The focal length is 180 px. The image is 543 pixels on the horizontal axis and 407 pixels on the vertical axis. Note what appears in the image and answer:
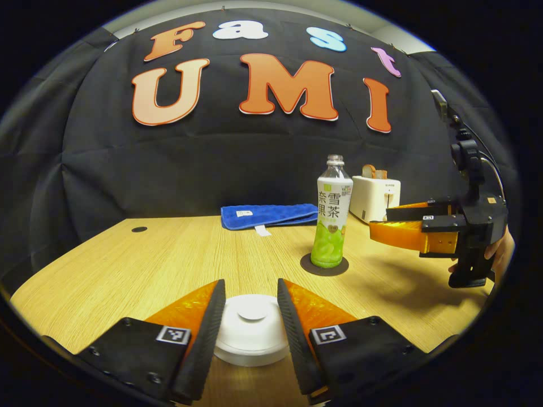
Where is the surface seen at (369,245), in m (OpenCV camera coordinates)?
(0.250, 0.117, 0.399)

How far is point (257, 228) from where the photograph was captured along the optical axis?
0.548 metres

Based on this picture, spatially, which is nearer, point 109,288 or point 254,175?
point 109,288

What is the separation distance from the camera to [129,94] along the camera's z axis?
39.0 cm

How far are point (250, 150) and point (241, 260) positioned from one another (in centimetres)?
40.7

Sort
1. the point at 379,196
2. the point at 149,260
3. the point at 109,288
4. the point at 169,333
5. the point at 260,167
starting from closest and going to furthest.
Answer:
the point at 169,333 → the point at 109,288 → the point at 149,260 → the point at 379,196 → the point at 260,167

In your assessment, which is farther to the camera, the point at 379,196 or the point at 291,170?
the point at 291,170

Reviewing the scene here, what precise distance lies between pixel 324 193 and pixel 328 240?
9.5cm

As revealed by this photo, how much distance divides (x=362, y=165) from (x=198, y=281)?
708mm

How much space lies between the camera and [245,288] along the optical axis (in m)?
0.260

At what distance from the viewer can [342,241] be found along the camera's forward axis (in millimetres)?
308

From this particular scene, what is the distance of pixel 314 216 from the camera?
0.569 meters

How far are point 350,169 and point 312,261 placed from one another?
485mm

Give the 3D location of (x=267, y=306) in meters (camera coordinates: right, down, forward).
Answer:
(0.000, 0.090, 0.119)

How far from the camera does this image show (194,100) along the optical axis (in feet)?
1.579

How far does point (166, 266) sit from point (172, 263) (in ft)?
0.058

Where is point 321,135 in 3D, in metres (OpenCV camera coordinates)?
(0.186, -0.274, 0.595)

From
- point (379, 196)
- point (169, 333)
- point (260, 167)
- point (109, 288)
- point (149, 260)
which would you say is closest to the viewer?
point (169, 333)

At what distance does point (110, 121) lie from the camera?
1.305 feet

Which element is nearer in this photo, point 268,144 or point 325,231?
point 325,231

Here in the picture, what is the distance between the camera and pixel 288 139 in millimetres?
585

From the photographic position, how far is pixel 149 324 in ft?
0.176

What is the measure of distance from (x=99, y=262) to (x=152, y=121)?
53.2 centimetres
